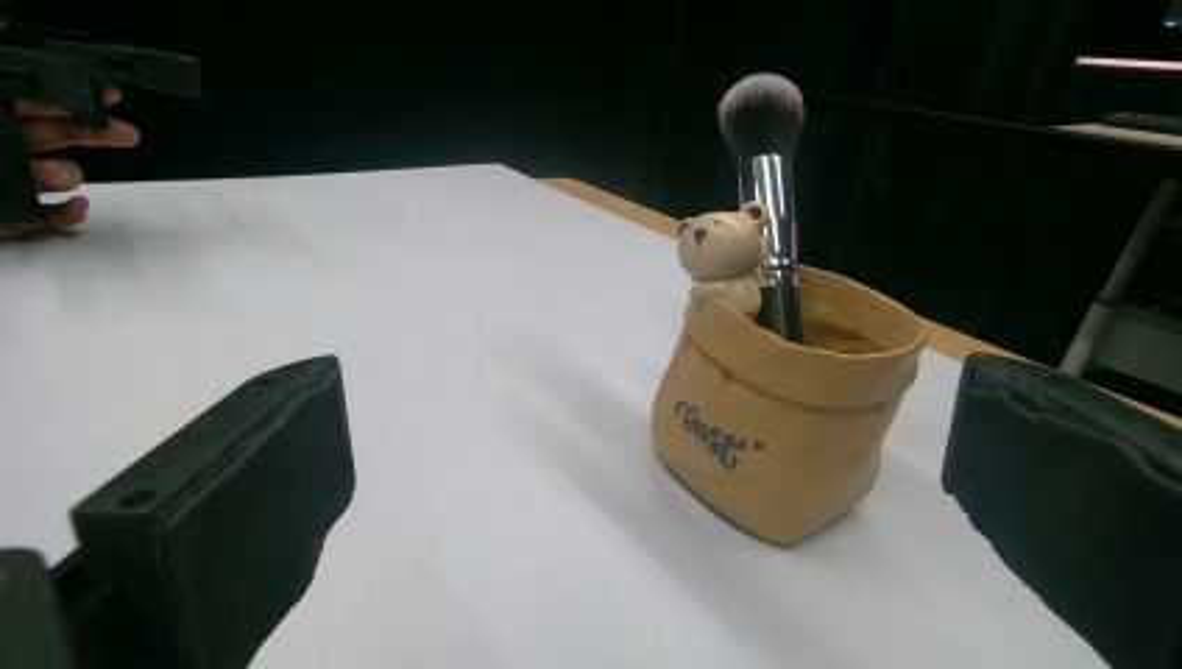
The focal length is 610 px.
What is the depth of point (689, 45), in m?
1.529
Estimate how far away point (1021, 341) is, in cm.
173.0
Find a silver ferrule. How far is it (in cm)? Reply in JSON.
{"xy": [765, 174], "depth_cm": 22.3}
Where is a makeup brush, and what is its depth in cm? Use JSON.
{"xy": [762, 107], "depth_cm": 22.5}
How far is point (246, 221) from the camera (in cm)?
45.7
